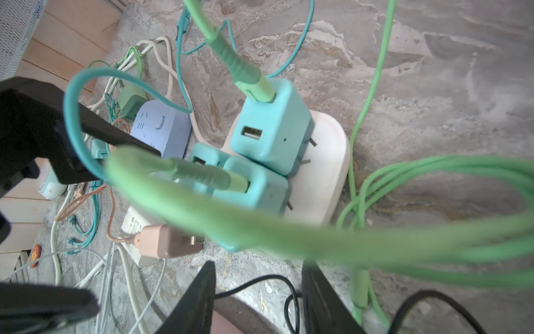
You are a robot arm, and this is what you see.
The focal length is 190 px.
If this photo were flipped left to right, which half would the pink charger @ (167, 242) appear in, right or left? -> Right.
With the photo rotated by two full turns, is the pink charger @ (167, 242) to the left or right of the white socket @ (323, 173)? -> Left.
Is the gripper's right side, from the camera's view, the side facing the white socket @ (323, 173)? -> Yes.
